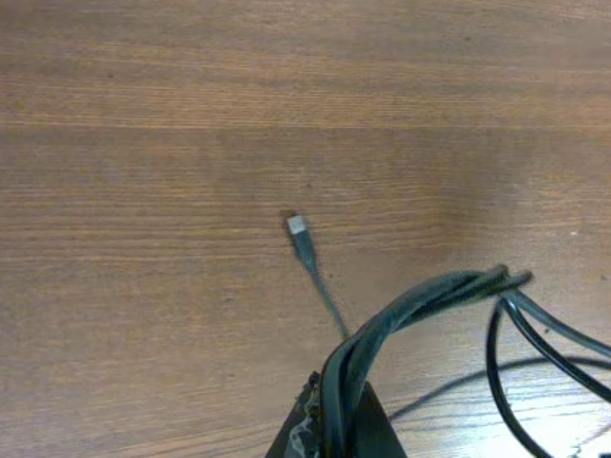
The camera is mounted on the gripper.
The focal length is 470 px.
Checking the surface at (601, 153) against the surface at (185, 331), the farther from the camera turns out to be the surface at (601, 153).
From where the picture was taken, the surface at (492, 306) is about 0.41 metres away.
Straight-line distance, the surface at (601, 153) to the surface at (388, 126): 0.22 metres.
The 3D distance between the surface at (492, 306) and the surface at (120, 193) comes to 0.33 metres.
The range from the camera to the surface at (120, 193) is 0.37 metres.
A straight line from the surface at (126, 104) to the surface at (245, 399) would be 0.25 metres long.
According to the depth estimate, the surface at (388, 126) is 0.41 metres from the camera.
